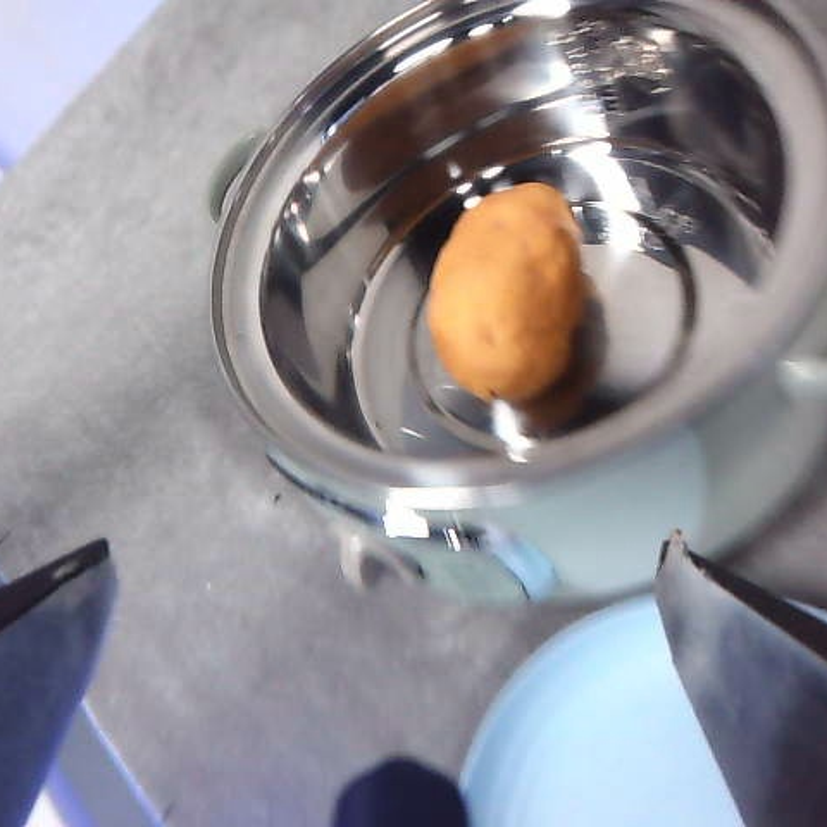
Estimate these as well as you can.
Operator: Taking the camera as the origin, where is the orange-brown potato? Express it as x, y, z in inches along x right, y up, z backward.
Robot: (1.8, 1.8, -12.0)
